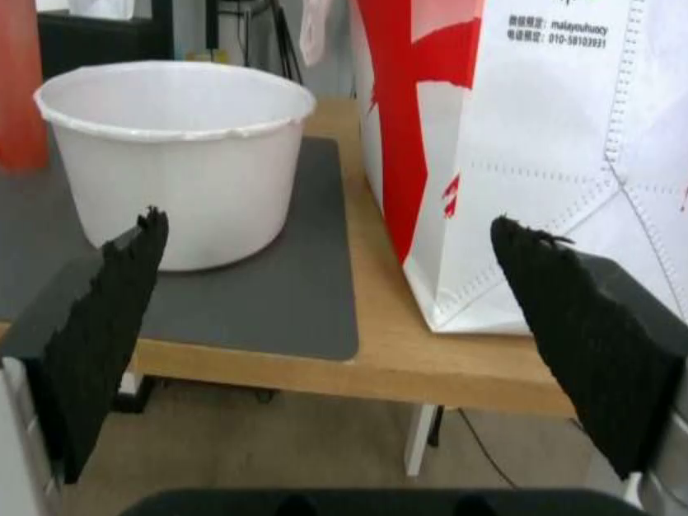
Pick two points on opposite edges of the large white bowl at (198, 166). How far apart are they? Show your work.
True size ≈ 17.6 cm
Edge pixels: (65, 166), (295, 166)
Apparent size = 295 - 65 = 230 px
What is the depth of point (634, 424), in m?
0.078
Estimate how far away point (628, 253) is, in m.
0.259
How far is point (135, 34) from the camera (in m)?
0.692
